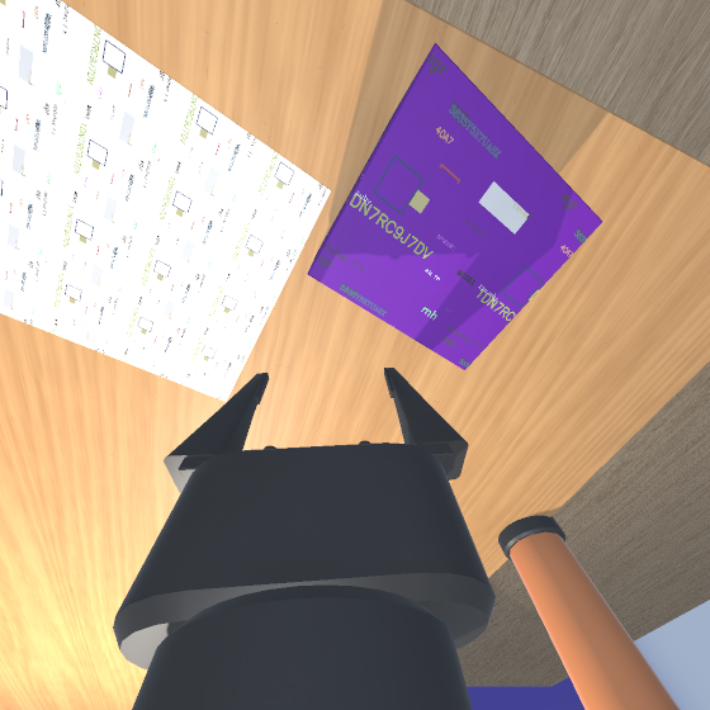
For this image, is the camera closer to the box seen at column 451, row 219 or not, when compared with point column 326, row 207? Yes
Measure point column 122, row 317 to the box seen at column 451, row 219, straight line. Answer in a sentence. The distance of point column 122, row 317 from the box seen at column 451, row 219 is about 25.7 cm.
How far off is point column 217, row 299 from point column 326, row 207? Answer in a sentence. The Euclidean distance from point column 326, row 207 to point column 217, row 299 measures 11.3 cm.
